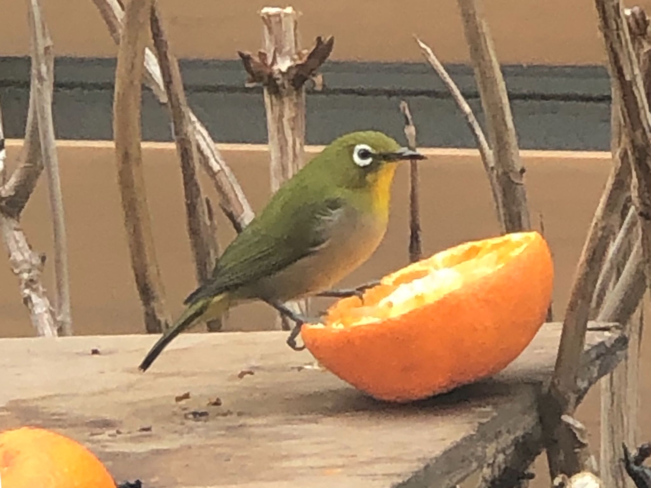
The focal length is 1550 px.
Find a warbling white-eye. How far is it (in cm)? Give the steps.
Pixel: (304, 233)
Edge pixels: (142, 369), (407, 149)
Size in pixels = √((407 - 142)² + (369 - 149)²) = 344 px
True size ≈ 10.3 cm
Distance = focal length × true size / size in pixels = 1550 × 10.3 / 344 = 46.4 cm
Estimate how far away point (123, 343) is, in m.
0.481
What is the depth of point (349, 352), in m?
0.400
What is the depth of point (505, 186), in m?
0.520
